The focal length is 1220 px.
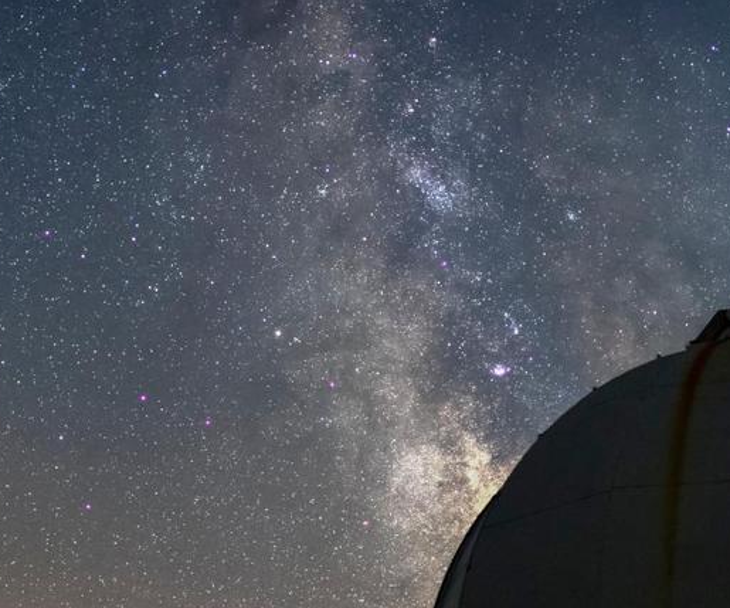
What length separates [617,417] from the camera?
982 cm

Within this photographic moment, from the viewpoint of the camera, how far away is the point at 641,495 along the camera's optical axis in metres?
8.83

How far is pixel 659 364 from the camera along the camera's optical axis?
10466 mm

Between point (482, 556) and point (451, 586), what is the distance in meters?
0.78

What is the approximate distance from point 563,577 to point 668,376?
6.94 feet

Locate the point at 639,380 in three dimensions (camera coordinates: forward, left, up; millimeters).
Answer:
(10294, -2357, -660)

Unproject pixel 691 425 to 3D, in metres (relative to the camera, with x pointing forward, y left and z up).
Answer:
(9.15, -2.49, -0.94)

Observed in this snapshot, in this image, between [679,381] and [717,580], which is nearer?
[717,580]

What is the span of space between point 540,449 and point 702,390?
162cm

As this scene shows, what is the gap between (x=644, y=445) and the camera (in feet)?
30.3

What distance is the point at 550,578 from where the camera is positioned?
894 cm

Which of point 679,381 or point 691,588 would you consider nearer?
point 691,588

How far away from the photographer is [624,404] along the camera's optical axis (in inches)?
392

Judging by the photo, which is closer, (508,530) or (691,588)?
(691,588)

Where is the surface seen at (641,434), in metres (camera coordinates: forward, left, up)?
(9.37, -2.16, -1.02)

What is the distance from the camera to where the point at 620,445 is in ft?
30.8

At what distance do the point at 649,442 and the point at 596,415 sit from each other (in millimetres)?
968

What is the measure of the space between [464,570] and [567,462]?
126 cm

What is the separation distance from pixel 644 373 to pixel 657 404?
33.1 inches

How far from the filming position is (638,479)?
896 centimetres

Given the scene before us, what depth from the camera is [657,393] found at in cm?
980
